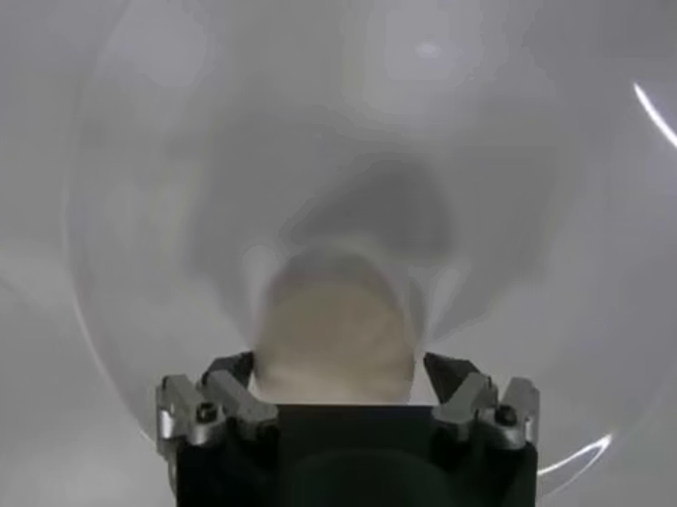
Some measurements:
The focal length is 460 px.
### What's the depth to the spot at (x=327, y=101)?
Depth: 23.2 cm.

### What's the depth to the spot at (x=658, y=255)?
Depth: 24.9 cm.

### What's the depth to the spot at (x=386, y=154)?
Depth: 23.7 cm.

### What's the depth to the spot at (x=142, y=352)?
Depth: 23.0 cm.

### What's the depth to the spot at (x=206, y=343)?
Depth: 23.5 cm.

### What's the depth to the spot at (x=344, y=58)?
Depth: 23.0 cm.

